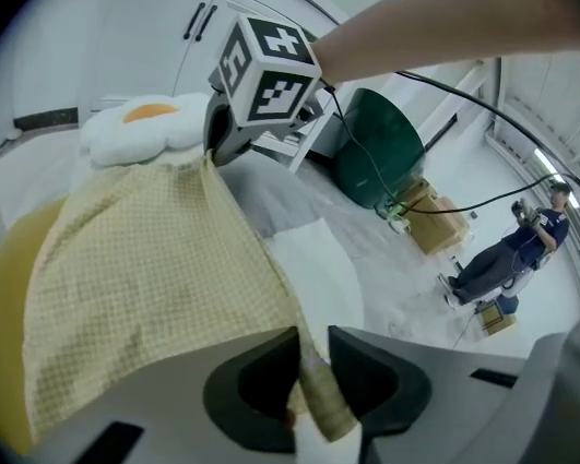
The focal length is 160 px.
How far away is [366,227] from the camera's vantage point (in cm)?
108.1

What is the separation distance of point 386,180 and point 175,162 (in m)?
1.155

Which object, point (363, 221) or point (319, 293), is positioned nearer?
point (319, 293)

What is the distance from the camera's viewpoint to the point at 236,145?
0.638ft

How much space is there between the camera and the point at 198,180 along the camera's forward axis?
0.728ft

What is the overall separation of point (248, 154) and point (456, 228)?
190.2cm

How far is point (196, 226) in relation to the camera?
191 mm

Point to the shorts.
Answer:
(149, 283)

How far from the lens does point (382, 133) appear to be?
81.9 centimetres

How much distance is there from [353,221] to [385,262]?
0.346m

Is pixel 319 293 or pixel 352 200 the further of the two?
pixel 352 200

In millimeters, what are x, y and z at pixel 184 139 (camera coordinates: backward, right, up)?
(-292, -217, 189)

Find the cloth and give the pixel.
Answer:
(319, 385)

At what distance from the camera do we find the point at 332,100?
62.5cm

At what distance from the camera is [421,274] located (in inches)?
43.16

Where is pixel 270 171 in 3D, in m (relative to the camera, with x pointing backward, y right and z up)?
(-0.389, -0.048, 0.144)

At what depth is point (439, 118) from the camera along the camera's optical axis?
146.4cm

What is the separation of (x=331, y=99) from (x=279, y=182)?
1.870 ft

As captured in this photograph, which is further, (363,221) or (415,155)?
(363,221)
